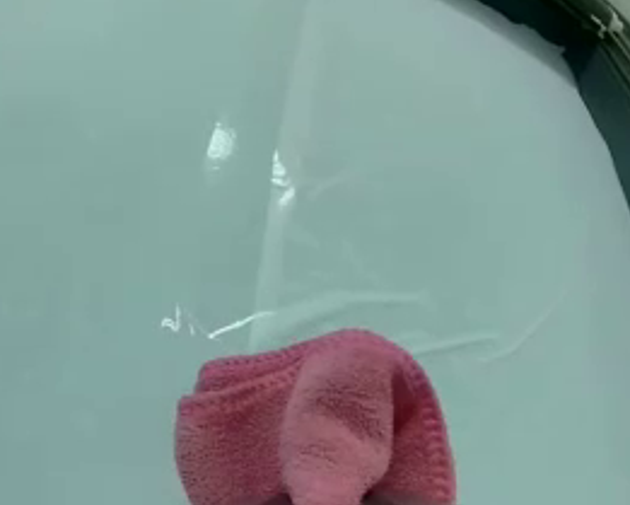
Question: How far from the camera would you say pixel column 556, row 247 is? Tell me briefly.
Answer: Along the camera's viewing axis, pixel column 556, row 247 is 25.4 cm out.

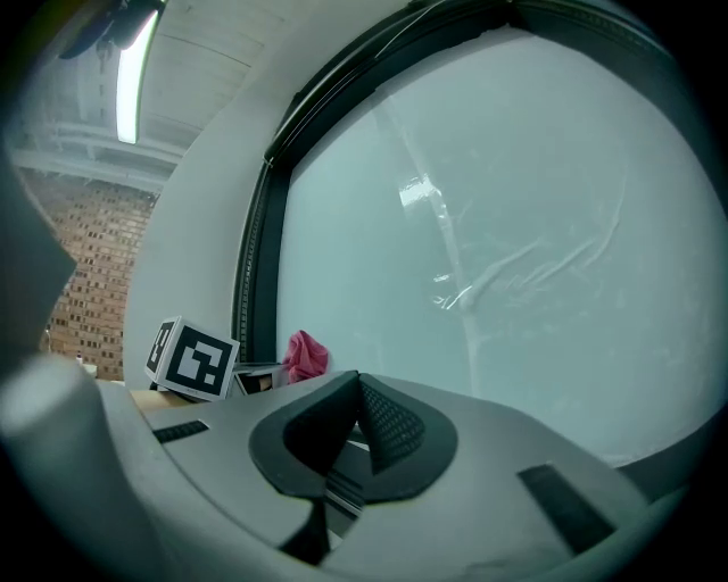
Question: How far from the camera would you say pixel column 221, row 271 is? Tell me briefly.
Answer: Along the camera's viewing axis, pixel column 221, row 271 is 38.7 cm out.

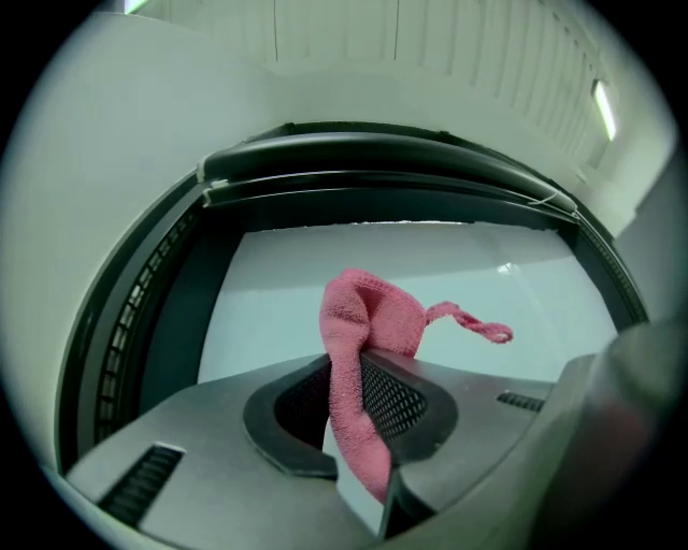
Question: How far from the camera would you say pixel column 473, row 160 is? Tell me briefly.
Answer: Along the camera's viewing axis, pixel column 473, row 160 is 15.7 cm out.

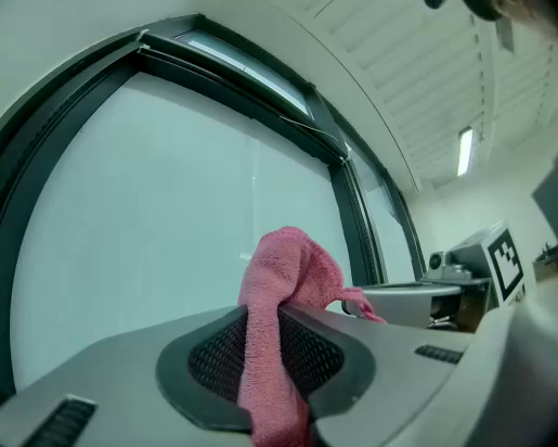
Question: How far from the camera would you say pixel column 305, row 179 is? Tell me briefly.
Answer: Along the camera's viewing axis, pixel column 305, row 179 is 57.1 cm out.

